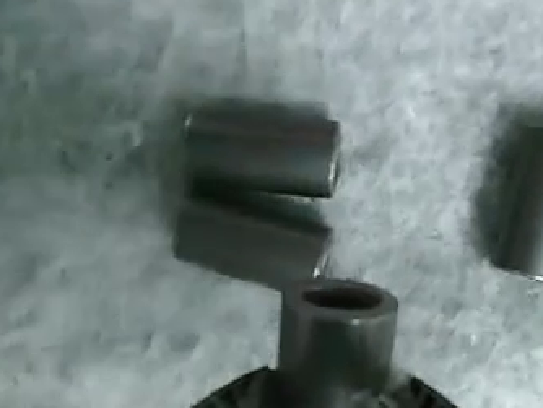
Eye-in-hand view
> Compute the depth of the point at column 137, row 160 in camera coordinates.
Approx. 17.9 centimetres
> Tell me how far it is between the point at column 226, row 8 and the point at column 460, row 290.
Approx. 8.5 centimetres
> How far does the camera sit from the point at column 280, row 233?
Approx. 16.2 centimetres
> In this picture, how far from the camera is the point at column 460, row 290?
Approx. 16.9 centimetres
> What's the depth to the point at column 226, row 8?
Approx. 17.5 centimetres
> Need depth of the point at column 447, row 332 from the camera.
Approx. 16.9 centimetres
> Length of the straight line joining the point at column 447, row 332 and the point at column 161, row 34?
Approx. 9.6 centimetres
